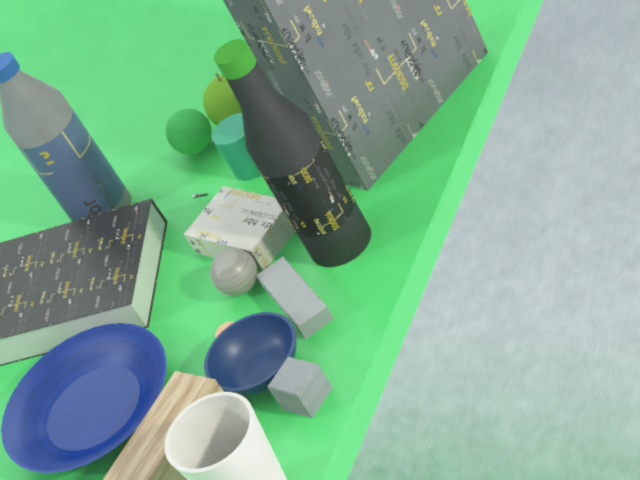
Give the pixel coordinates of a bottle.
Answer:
(294, 163)

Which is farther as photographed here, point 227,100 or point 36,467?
point 227,100

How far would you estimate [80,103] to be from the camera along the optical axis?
5.731 feet

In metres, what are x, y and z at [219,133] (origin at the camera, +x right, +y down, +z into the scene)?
(-0.098, -0.104, 1.504)

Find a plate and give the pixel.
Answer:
(83,397)

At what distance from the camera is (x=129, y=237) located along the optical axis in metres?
1.474

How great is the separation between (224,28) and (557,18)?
966 mm

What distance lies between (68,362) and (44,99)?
254 millimetres

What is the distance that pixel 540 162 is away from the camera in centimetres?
232.2

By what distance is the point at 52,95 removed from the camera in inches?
58.27

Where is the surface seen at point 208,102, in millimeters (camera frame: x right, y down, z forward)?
(-112, -138, 1557)

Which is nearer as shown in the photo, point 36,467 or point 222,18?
point 36,467

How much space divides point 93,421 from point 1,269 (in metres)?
0.238

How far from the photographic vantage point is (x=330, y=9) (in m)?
1.342

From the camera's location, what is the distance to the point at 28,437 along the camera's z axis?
4.489 feet

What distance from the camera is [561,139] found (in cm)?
233.8

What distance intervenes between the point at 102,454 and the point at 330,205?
28.6 centimetres

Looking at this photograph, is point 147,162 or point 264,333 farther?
point 147,162

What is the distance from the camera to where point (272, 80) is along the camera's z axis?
138.9cm
